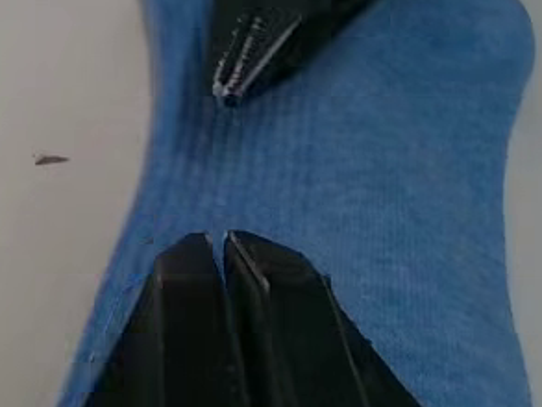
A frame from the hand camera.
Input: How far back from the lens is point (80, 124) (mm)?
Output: Approximately 147 millimeters
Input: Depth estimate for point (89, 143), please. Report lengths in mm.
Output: Approximately 143 millimeters
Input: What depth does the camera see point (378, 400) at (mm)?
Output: Approximately 69 millimeters
